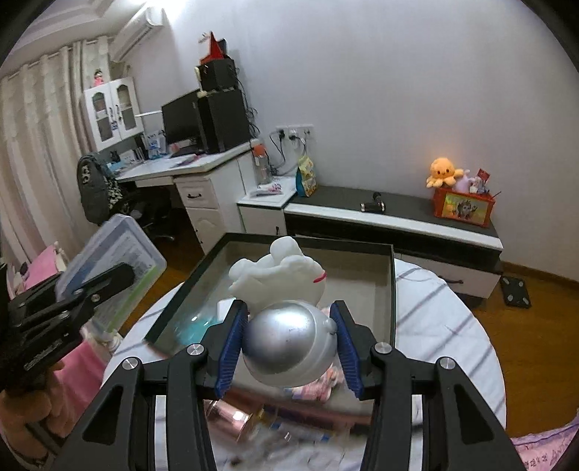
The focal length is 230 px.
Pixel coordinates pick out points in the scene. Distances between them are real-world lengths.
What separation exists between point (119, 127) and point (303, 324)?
8.357ft

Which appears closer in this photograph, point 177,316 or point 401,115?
point 177,316

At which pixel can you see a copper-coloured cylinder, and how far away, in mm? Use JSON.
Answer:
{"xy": [232, 417], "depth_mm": 156}

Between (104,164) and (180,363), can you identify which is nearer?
(180,363)

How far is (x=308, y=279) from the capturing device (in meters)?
0.11

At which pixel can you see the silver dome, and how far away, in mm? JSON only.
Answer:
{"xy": [287, 347], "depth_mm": 88}

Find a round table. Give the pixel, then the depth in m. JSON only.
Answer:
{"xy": [458, 328], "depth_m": 0.223}

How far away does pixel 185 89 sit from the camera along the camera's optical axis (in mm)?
1436

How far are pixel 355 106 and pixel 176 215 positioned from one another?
204.9 cm

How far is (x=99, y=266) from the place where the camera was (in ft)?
0.38

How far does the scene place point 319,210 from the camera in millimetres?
1156

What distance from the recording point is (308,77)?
1073mm

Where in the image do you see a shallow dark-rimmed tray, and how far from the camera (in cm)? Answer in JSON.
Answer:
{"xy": [392, 292], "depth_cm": 25.0}

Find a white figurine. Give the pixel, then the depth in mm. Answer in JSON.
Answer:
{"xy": [281, 269], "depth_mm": 106}

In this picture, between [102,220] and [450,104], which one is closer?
[450,104]

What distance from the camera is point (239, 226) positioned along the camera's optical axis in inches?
54.34

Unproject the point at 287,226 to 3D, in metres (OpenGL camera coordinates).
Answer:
(-0.013, 0.047, -1.271)

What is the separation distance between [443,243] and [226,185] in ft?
3.79

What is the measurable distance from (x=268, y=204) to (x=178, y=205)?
149.3cm

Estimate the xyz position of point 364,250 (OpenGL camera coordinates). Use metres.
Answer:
(0.109, -0.021, -0.322)

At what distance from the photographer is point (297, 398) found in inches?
6.29

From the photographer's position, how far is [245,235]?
38.0 centimetres
